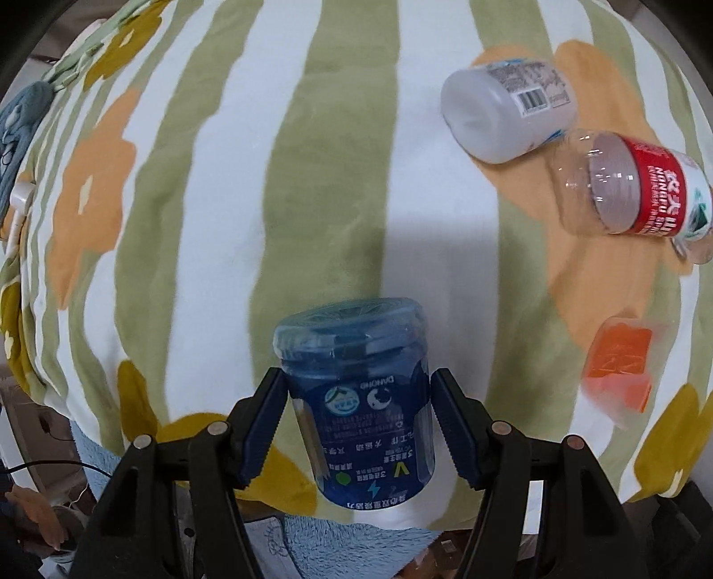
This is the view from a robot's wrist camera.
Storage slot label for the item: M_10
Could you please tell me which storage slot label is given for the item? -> M_10
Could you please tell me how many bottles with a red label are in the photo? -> There is one bottle with a red label.
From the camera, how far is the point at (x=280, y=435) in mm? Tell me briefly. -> Estimated at 138 mm.
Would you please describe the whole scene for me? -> A dark two-fingered gripper is positioned around a blue container with printed markings, above a surface covered in striped, flowery fabric. To the right lie a white container with a barcode, a clear bottle with a red label and a small translucent item with an orange-red part. Some assorted items are partly visible around the edges.
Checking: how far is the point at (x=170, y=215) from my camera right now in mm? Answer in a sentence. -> The camera is 145 mm from the point at (x=170, y=215).
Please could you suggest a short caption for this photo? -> Gripper at work over a patterned cloth
